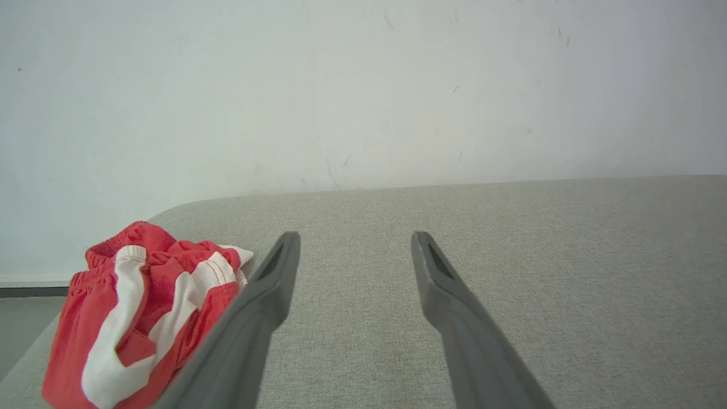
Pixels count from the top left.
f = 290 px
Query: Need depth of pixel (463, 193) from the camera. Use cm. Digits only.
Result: 42.1
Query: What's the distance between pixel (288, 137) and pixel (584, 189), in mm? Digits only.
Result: 496
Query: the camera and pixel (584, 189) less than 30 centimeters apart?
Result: Nope.
